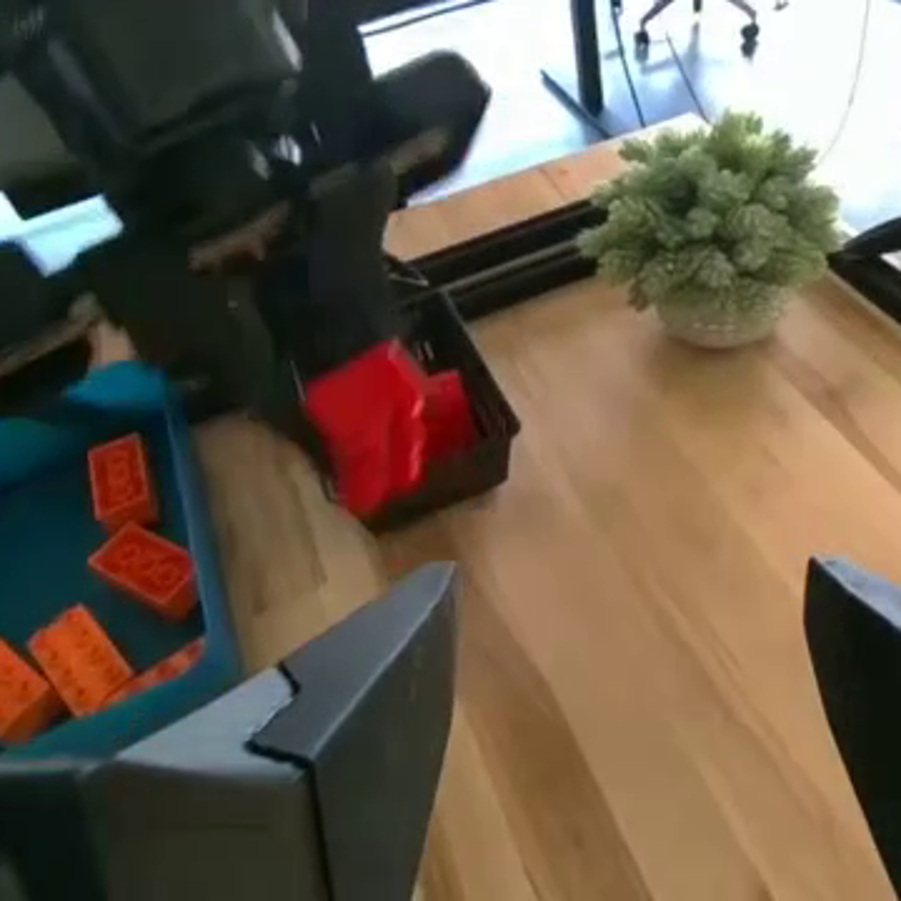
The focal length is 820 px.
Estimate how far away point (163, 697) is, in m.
0.349
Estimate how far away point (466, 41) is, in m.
3.078
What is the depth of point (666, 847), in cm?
34.5
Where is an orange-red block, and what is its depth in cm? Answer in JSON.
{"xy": [138, 561], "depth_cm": 45.3}
